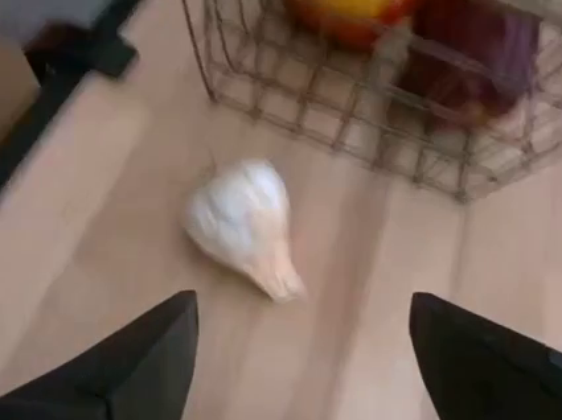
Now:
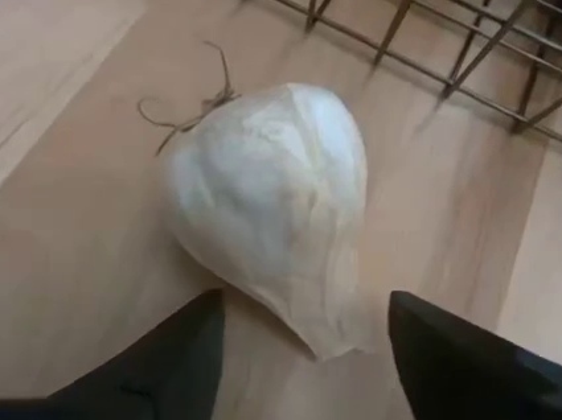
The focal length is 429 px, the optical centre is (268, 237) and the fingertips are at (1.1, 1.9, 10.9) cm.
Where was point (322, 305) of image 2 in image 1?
[273, 269]
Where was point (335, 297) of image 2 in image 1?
[279, 265]
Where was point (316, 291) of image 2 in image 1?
[270, 262]
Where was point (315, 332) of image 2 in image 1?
[271, 283]
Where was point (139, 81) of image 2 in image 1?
[158, 158]
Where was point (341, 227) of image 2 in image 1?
[277, 230]
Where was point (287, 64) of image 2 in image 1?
[242, 141]
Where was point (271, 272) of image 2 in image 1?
[247, 254]
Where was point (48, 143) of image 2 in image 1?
[111, 199]
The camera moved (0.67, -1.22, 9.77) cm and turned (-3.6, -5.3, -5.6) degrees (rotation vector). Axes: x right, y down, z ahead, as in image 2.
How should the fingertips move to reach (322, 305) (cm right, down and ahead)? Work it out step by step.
Match in image 1: (273, 269)
Lens distortion: small
With the camera's turn undone = (273, 269) rotated by (3.6, 5.3, 5.6) degrees = (311, 244)
Shift in y = 244 - 305 = -61 px
Pixels from centre = 244 - 237 = 7 px
Depth = (focal length · move down - pixels from centre · move ahead) / shift = (429 · (-1.22) - 7 · 9.77) / (-61) = (-523.38 - 68.39) / (-61) = -591.77 / (-61) = 9.7 cm
Right of the camera = (x - centre x) · depth / focal length = (322 - 268) · 9.7 / 429 = 1.2 cm
Down from the camera = (y - centre y) · depth / focal length = (305 - 237) · 9.7 / 429 = 1.5 cm
From the fingertips = (right, down, depth) - fingertips = (1.2, 1.5, 9.7) - (1.1, 1.9, 10.9) = (0.1, -0.4, -1.2) cm
Between the fingers? yes
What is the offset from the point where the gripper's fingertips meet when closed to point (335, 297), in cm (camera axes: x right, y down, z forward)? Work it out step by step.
Match in image 1: (279, 265)
Lens distortion: small
With the camera's turn undone = (279, 265) rotated by (3.6, 5.3, 5.6) degrees = (317, 241)
Shift in y = 241 - 297 = -56 px
Pixels from centre = 241 - 237 = 4 px
Depth = (focal length · move down - pixels from centre · move ahead) / shift = (429 · (-1.22) - 4 · 9.77) / (-56) = (-523.38 - 39.08) / (-56) = -562.46 / (-56) = 10.0 cm
Right of the camera = (x - centre x) · depth / focal length = (335 - 268) · 10.0 / 429 = 1.6 cm
Down from the camera = (y - centre y) · depth / focal length = (297 - 237) · 10.0 / 429 = 1.4 cm
From the fingertips = (right, down, depth) - fingertips = (1.6, 1.4, 10.0) - (1.1, 1.9, 10.9) = (0.5, -0.5, -0.9) cm
Between the fingers? yes
